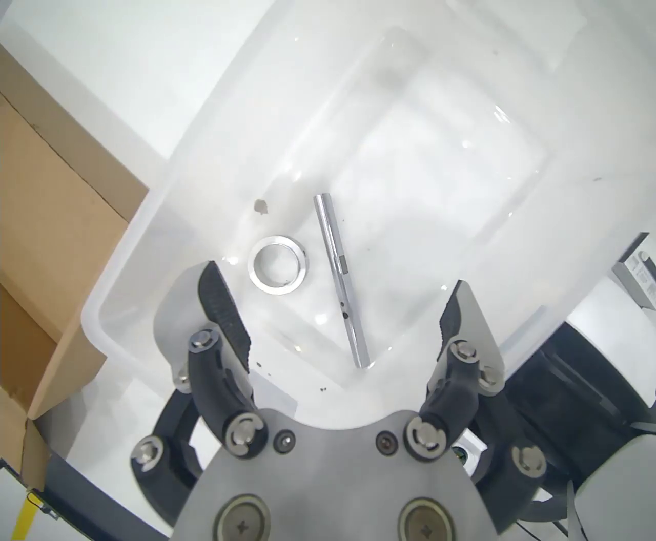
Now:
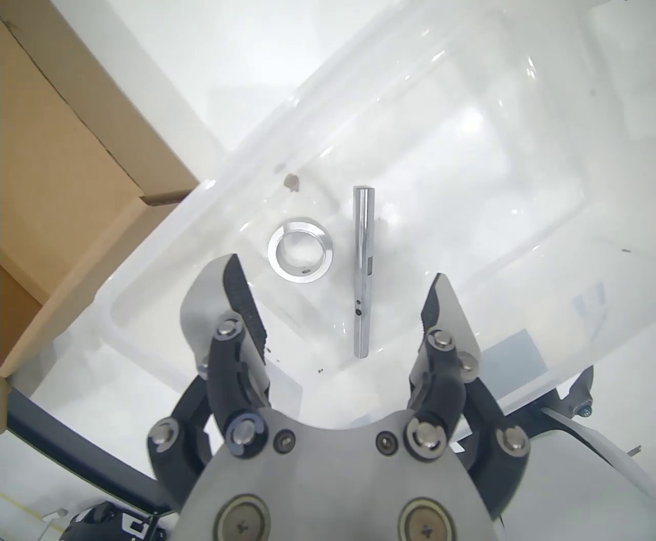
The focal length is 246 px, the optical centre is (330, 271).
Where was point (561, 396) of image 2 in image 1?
[646, 401]
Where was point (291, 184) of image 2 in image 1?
[260, 208]
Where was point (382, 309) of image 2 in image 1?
[371, 310]
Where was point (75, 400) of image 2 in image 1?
[103, 455]
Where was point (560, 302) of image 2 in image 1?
[570, 265]
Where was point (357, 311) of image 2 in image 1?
[344, 314]
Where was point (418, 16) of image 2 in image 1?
[329, 51]
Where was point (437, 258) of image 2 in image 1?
[412, 247]
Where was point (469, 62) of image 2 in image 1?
[382, 71]
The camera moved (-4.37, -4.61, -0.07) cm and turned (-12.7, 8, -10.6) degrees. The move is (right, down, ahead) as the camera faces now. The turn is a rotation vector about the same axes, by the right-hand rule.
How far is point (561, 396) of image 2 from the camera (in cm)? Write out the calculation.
In image 1: (646, 401)
Lens distortion: too large to triangulate
Depth by eye ≈ 63.7 cm
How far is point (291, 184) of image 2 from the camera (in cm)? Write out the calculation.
In image 1: (260, 208)
Lens distortion: small
With the camera's turn undone = (260, 208) rotated by (12.7, -8, 10.6) degrees = (233, 123)
Parallax in y = 123 - 184 = -61 px
Pixels from centre = 123 - 271 = -148 px
Depth = (focal length · move down - pixels from centre · move ahead) / parallax = (246 · (-4.61) - (-148) · (-0.07)) / (-61) = (-1134.06 - 10.36) / (-61) = -1144.42 / (-61) = 18.8 cm
